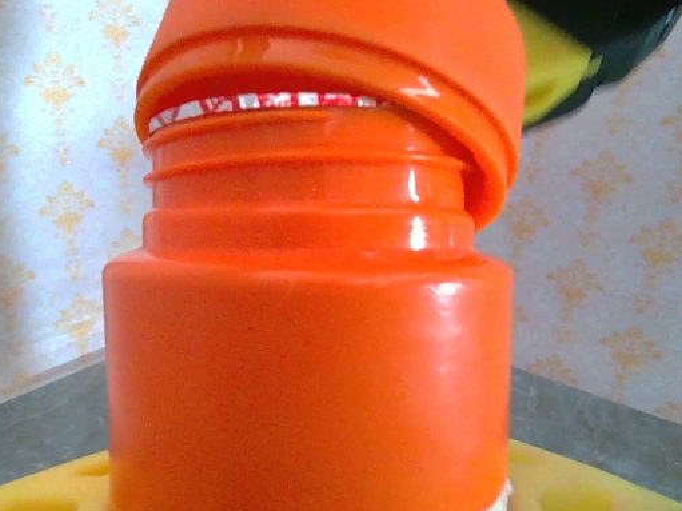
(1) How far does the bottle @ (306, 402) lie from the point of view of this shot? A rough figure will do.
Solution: 5 centimeters
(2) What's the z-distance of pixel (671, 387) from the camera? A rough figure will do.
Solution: 59 centimeters
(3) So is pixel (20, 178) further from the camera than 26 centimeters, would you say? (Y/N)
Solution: Y
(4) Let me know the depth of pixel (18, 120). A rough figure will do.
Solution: 47 centimeters
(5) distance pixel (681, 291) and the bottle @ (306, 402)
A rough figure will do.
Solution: 64 centimeters
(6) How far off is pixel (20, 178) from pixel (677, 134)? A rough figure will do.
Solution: 64 centimeters
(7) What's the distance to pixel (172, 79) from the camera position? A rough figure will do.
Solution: 5 centimeters
